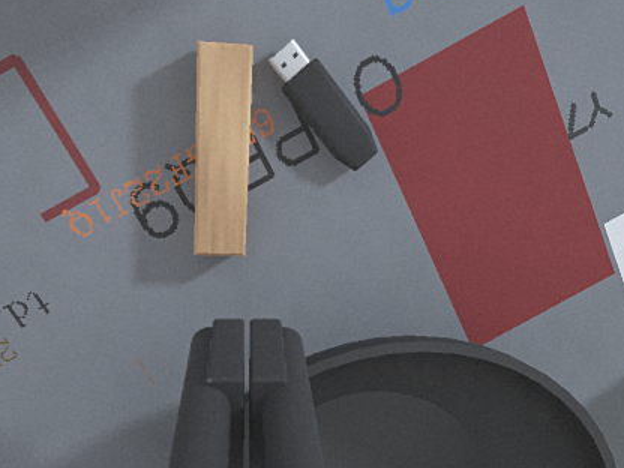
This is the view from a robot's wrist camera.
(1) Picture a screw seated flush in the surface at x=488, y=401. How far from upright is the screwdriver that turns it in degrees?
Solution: around 34 deg
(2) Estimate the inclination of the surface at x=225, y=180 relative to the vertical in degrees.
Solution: around 90 deg
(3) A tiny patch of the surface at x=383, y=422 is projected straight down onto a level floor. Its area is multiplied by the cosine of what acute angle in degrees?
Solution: around 0 deg
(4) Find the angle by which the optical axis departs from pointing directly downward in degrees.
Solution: around 15 deg
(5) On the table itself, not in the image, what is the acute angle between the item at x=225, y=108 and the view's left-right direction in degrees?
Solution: around 86 deg
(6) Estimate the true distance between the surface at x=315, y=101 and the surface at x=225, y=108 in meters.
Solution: around 0.023 metres
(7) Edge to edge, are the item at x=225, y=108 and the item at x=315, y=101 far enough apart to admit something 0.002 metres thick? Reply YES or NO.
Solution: YES
